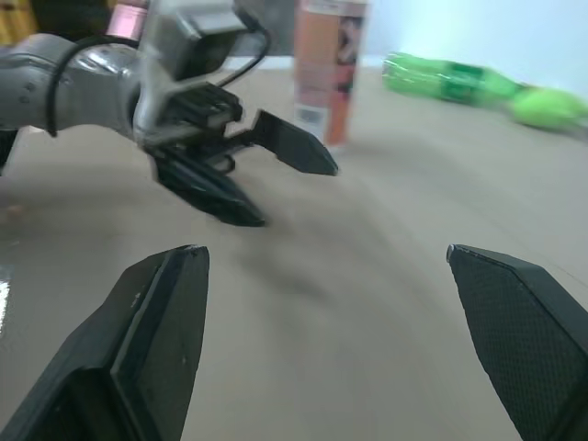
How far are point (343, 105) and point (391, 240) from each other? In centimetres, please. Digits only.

16.8

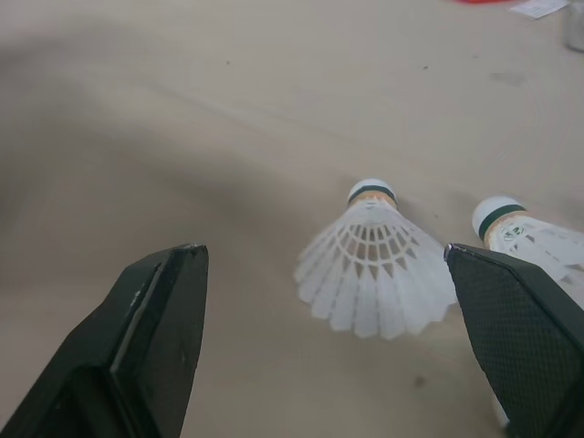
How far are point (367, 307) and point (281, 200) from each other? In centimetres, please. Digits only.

7.6

